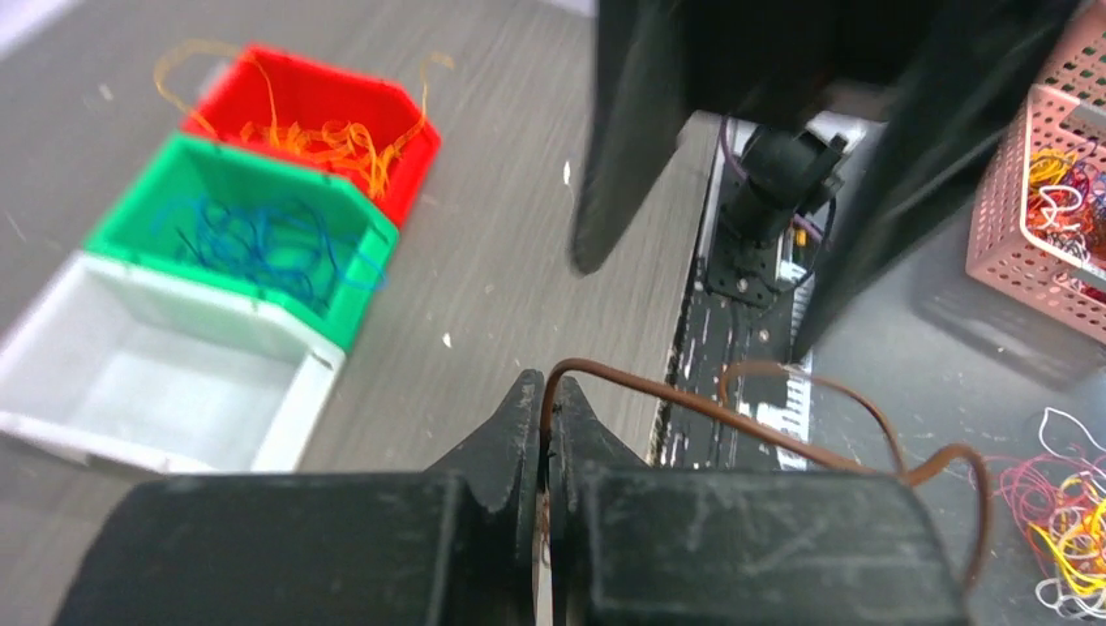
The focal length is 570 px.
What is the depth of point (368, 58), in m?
0.632
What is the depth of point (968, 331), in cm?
59.6
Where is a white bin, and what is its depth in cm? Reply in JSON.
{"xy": [167, 377], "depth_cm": 42.5}
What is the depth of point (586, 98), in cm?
66.5
